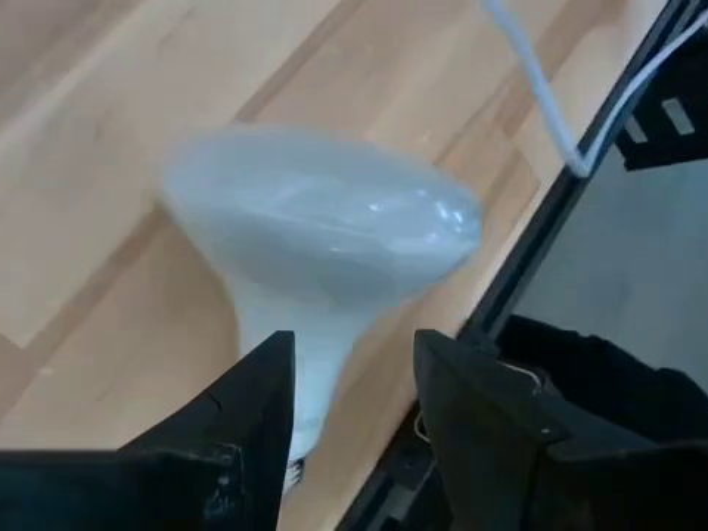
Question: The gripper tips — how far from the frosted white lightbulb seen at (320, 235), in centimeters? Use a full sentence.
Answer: The straight-line distance between the gripper tips and the frosted white lightbulb seen at (320, 235) is 7.6 cm.

